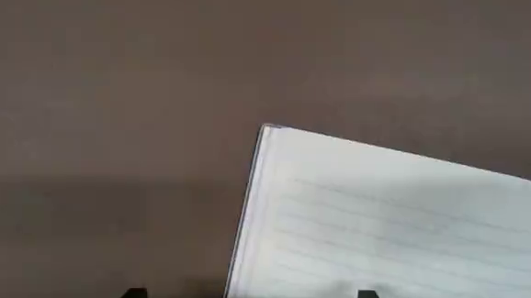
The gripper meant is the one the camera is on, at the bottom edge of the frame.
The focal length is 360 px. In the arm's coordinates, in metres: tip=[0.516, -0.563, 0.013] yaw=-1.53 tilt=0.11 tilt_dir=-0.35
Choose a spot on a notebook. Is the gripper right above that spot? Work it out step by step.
Notebook: pixel (457, 243)
Where the gripper would land: (255, 285)
Offset right in the image ≈ 0.093 m
Offset up in the image ≈ 0.020 m
Image right, in the arm's axes = (cos(yaw), sin(yaw)) = (cos(-1.53), sin(-1.53)) = (0.041, -0.999)
Image up, in the arm's axes = (-sin(yaw), cos(yaw)) = (0.999, 0.041)
Move = offset right × image right + offset up × image up = 0.093 × (0.041, -0.999) + 0.020 × (0.999, 0.041) = (0.024, -0.092) m
Target = tip + move = (0.516, -0.563) + (0.024, -0.092) = (0.540, -0.655) m
Distance to move = √(0.024² + (-0.092)²) = 0.095 m
Lined up (within 0.02 m)? 0.095 ≥ 0.02, so no
